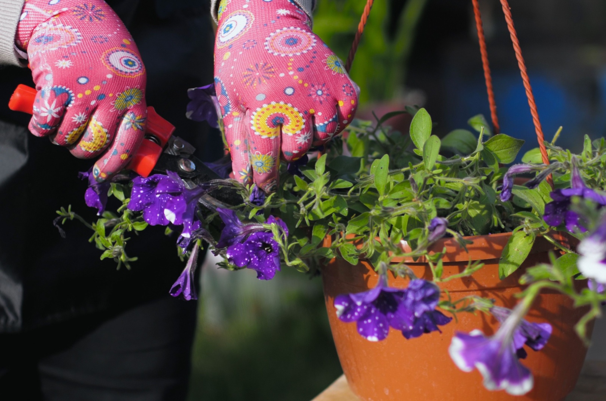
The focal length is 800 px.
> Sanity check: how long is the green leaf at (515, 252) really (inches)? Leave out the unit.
1.5
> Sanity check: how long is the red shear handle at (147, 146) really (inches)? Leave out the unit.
5.1
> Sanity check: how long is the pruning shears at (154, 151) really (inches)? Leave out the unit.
8.2
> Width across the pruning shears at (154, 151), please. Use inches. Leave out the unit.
1.9
